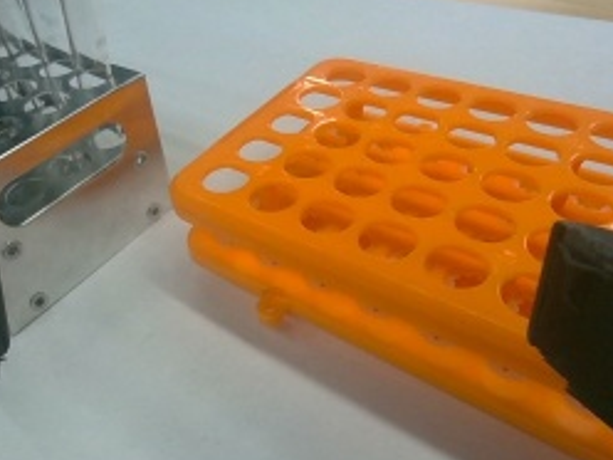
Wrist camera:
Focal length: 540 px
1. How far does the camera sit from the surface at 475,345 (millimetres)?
157 mm.
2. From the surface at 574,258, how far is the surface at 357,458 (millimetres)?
116 mm.
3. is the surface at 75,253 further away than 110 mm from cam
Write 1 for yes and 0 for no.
1
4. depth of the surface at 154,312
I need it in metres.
0.220 m.
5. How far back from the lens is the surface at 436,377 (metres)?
0.175 m.
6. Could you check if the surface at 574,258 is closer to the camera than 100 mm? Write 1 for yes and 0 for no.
1
